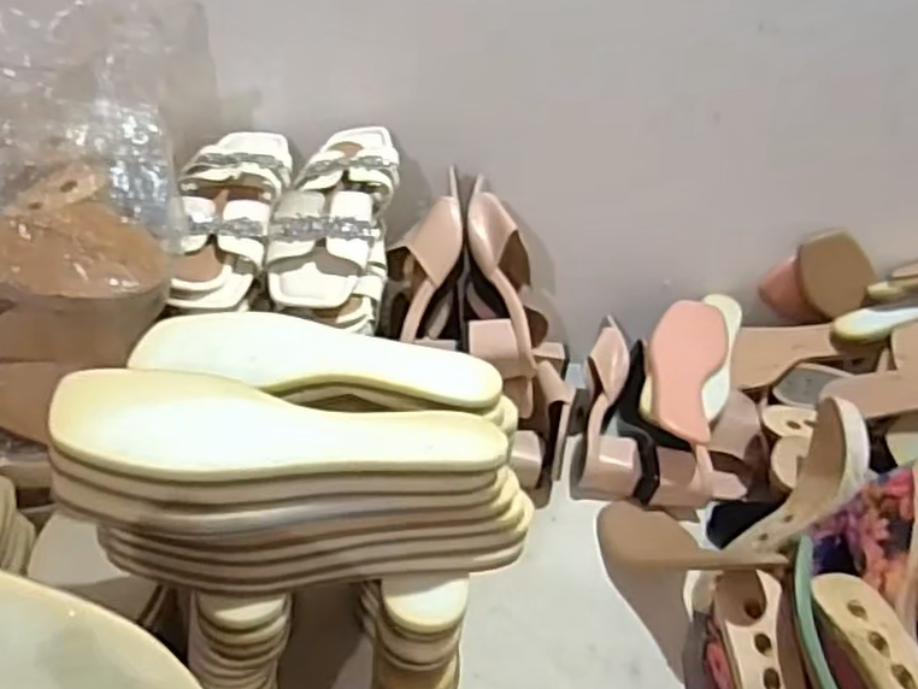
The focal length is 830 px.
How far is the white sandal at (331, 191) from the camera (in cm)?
78.6
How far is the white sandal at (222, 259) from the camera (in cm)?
78.9
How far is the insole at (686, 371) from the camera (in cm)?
91.8
